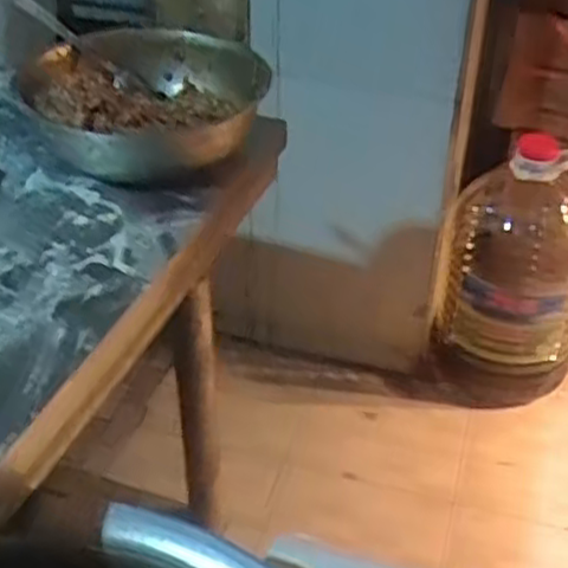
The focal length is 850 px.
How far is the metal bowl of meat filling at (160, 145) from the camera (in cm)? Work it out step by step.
Opposite edges: (16, 81), (270, 87)
True size ≈ 24.4 cm
Apparent size = √((270 - 16)² + (87 - 81)²) = 254 px
Distance = focal length · true size / apparent size = 850 · 24.4 / 254 = 81.7 cm
